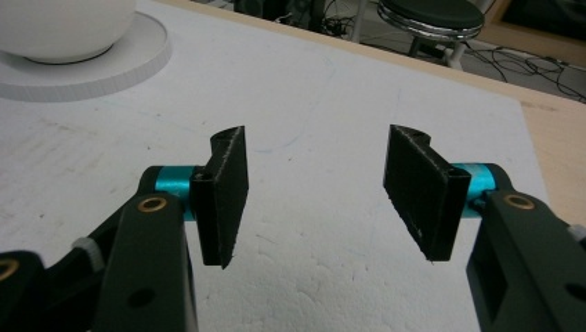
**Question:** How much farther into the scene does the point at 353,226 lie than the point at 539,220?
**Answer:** 4.8 in.

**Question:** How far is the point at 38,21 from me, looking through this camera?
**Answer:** 8.4 in.

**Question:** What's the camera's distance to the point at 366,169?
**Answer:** 8.7 in.

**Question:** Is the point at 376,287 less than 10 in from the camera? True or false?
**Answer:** True.

